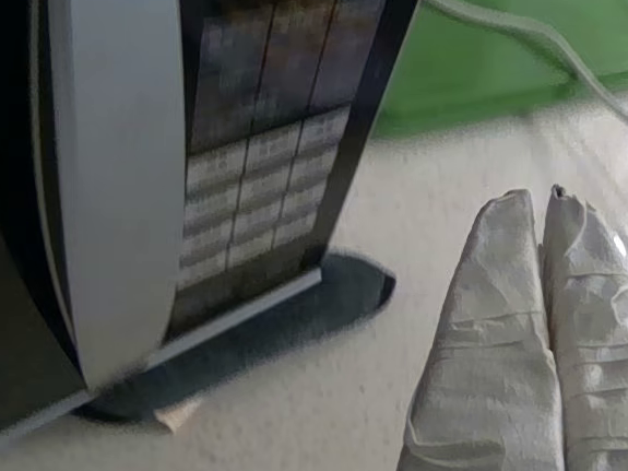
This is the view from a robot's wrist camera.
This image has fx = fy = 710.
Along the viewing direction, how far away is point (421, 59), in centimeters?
51.5 centimeters.
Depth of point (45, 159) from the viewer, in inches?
7.4 inches.
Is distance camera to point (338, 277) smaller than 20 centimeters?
No.
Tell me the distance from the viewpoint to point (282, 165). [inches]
10.9 inches.
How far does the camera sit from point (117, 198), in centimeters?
19.6 centimeters.
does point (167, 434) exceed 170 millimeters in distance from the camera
Yes.
